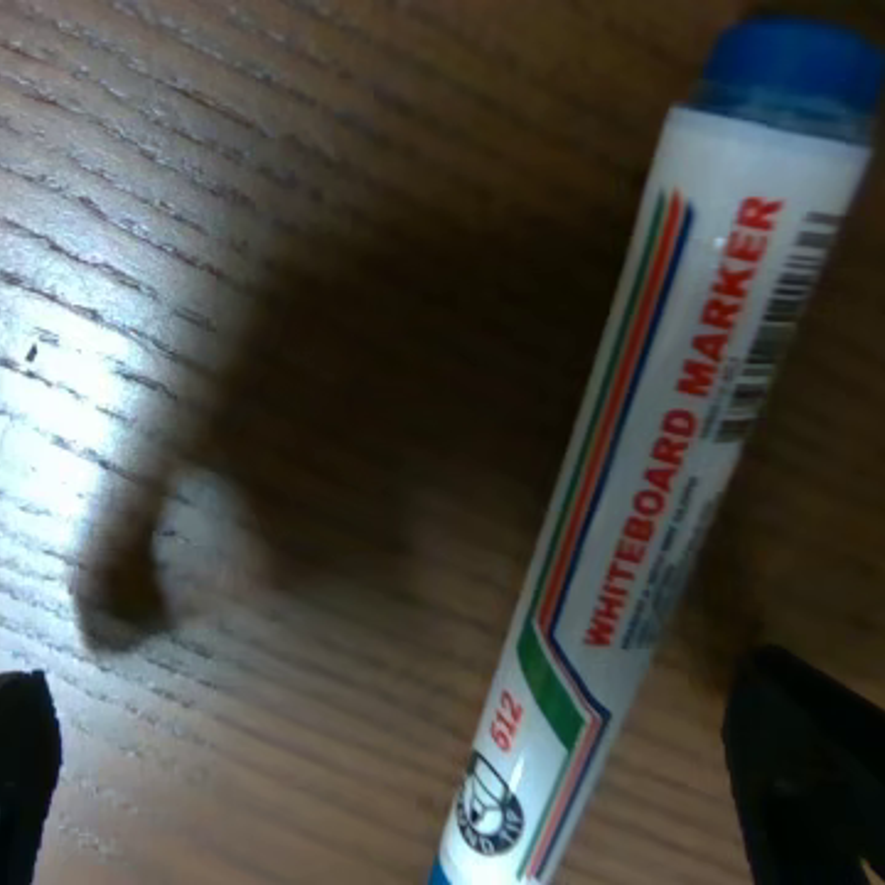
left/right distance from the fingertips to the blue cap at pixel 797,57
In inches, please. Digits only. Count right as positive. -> 1.3
